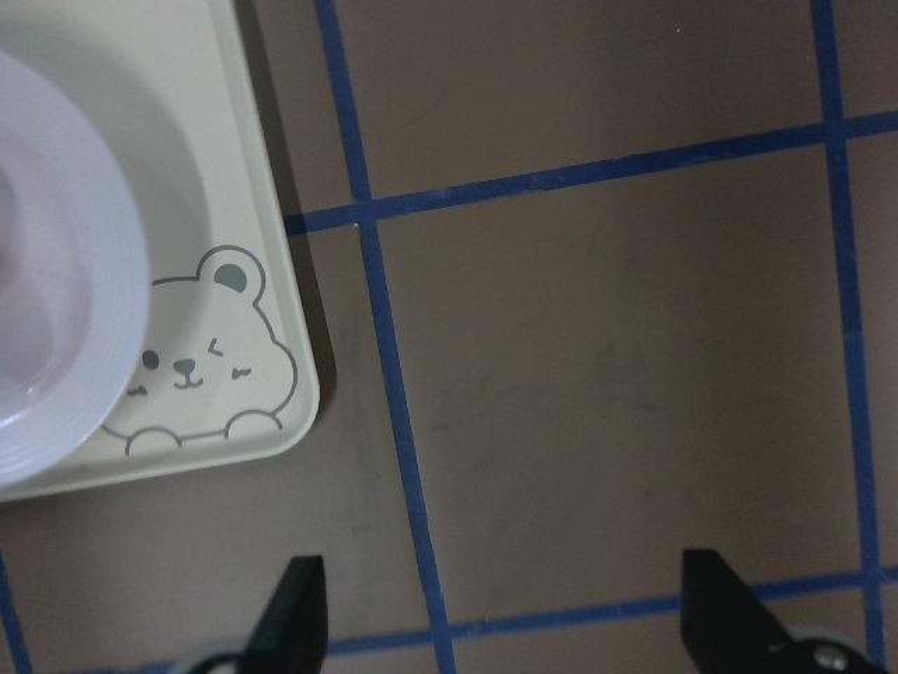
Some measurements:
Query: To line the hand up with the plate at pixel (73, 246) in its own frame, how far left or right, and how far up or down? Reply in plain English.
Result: Aligning the claw with the plate at pixel (73, 246) in the tool frame takes 21.0cm left and 8.9cm up.
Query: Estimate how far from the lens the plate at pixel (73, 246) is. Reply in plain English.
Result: The estimated depth of the plate at pixel (73, 246) from the camera is 33.7cm.
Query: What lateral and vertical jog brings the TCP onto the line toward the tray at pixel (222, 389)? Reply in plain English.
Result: Before approaching the tray at pixel (222, 389), the arm must first move 13.5cm left and 1.3cm up.
